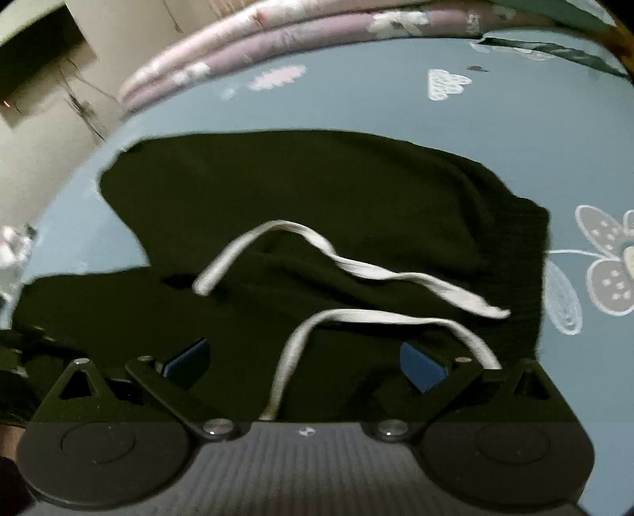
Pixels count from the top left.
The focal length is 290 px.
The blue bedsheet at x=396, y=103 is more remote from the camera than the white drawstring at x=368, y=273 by 6 inches.
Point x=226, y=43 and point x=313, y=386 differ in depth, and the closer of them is point x=313, y=386.
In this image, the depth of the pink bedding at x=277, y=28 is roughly 26 inches.
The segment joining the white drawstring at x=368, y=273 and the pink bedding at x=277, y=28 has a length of 36 inches.
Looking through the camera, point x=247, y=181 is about 12 inches away.
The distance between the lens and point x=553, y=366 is 5 inches.
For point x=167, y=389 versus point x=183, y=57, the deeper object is point x=183, y=57.
